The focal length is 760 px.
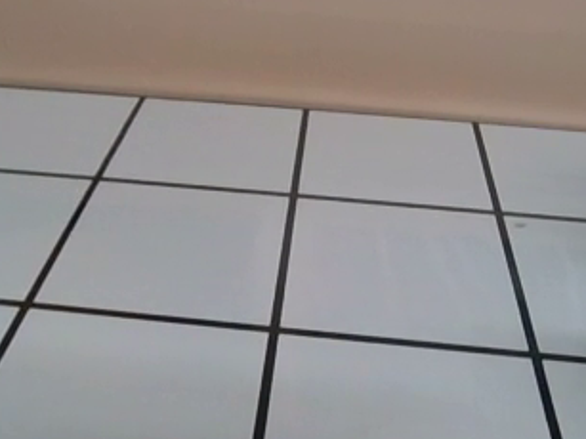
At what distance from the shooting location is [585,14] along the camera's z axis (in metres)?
0.454

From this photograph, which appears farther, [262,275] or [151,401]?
[262,275]

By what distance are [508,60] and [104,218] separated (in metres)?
0.269

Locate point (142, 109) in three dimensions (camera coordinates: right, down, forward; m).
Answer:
(-0.090, -0.065, 0.448)

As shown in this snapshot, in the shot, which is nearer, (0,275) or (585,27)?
(0,275)

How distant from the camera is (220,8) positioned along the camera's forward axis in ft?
1.544

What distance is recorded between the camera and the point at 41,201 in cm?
35.9

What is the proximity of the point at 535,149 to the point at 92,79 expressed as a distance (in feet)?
0.927

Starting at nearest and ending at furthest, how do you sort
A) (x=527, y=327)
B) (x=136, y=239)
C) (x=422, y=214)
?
(x=527, y=327) < (x=136, y=239) < (x=422, y=214)

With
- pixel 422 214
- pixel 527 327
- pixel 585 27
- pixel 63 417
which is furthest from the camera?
pixel 585 27

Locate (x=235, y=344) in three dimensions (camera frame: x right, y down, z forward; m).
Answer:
(-0.022, 0.047, 0.284)

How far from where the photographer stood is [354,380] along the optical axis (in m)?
0.271

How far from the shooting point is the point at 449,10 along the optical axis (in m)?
0.459

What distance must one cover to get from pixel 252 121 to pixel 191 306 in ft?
0.552

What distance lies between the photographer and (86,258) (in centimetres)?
32.3

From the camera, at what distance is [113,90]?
0.503 m

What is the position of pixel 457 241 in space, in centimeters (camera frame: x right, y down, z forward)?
(7.5, 1.0, 34.9)

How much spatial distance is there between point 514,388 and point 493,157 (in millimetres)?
176

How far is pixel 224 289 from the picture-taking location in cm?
31.1

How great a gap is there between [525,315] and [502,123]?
215 mm

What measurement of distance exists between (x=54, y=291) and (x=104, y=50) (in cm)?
23.4

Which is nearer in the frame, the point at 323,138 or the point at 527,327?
the point at 527,327

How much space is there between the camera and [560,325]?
30.3cm
